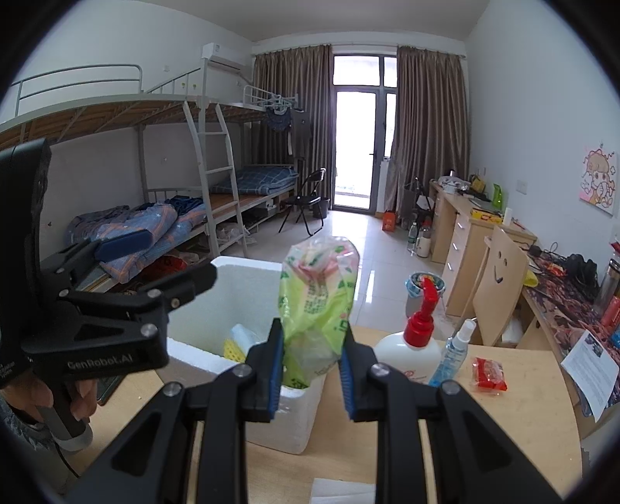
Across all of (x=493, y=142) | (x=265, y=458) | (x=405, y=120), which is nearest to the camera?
(x=265, y=458)

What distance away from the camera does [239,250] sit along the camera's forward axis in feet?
7.68

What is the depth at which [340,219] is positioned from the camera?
3337 mm

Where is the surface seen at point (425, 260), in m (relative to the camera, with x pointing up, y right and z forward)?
(0.042, 1.199, 2.285)

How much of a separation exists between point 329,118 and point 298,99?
0.57 meters

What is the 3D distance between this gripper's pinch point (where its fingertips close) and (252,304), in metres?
0.21

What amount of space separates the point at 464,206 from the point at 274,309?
180.8 cm

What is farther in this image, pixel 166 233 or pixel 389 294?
pixel 389 294

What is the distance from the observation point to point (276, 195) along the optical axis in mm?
2952

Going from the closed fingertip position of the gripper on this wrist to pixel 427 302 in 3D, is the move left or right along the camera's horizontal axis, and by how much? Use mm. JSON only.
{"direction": "right", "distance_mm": 99}

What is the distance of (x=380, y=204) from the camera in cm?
345.5

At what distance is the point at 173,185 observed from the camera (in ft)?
7.79

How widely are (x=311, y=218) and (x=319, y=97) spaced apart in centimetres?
185.6

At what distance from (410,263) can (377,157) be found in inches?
72.02

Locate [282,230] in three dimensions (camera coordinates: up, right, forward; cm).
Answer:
(42.0, -34.6, 289.1)

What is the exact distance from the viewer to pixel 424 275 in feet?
4.99

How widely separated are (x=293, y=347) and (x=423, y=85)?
11.950 feet

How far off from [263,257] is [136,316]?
86.63 inches

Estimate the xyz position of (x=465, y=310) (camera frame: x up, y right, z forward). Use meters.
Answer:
(-0.254, 0.850, 1.087)

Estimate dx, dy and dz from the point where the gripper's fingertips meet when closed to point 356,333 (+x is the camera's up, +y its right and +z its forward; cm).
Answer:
(-8.9, 8.1, 28.1)

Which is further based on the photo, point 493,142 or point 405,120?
point 405,120

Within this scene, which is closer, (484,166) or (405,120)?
(484,166)

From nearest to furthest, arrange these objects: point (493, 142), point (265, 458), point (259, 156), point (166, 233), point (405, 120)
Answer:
point (265, 458)
point (166, 233)
point (493, 142)
point (405, 120)
point (259, 156)

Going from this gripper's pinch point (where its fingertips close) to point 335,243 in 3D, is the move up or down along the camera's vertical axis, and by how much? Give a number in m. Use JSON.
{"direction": "up", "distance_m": 0.048}

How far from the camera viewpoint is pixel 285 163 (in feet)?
11.36

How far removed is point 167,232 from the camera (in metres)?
1.38

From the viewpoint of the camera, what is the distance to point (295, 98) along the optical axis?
2830mm
